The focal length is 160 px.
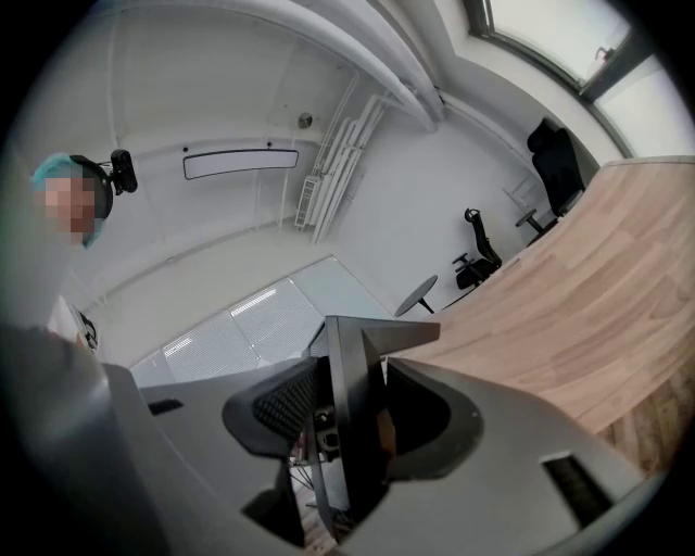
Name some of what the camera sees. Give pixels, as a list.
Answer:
- table (592, 304)
- telephone (353, 387)

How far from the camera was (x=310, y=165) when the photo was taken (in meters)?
2.54

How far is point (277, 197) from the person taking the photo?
260.5 centimetres

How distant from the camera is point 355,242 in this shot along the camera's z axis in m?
3.29

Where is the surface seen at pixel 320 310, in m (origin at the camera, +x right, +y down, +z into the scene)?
(-0.476, 0.516, 2.645)

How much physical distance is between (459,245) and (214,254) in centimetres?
387.6

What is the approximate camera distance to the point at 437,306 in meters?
2.67

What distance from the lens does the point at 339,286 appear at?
3.07m

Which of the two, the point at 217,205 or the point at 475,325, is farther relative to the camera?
the point at 217,205

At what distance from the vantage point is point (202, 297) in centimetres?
190.9

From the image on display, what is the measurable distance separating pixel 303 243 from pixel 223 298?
70.82 inches

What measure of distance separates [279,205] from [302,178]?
2.155 ft

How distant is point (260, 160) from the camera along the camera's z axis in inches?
54.61

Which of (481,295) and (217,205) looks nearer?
(481,295)

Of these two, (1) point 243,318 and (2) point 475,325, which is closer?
(2) point 475,325

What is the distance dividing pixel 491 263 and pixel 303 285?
109.09 inches

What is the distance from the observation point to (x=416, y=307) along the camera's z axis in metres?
3.00

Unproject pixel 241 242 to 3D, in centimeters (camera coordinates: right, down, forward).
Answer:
(-196.8, -65.6, 263.5)
